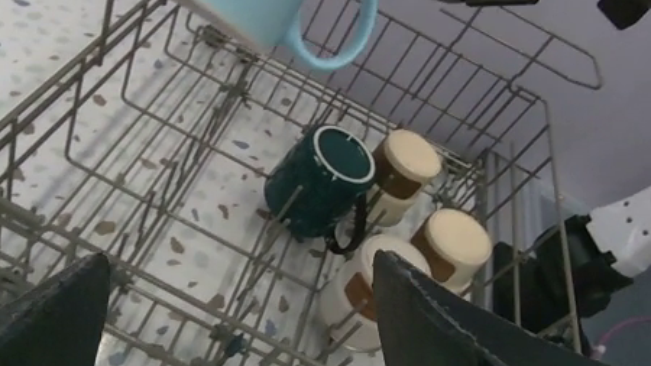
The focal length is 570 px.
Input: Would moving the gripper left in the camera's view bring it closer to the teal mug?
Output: no
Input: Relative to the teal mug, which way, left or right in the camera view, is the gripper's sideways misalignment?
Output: left
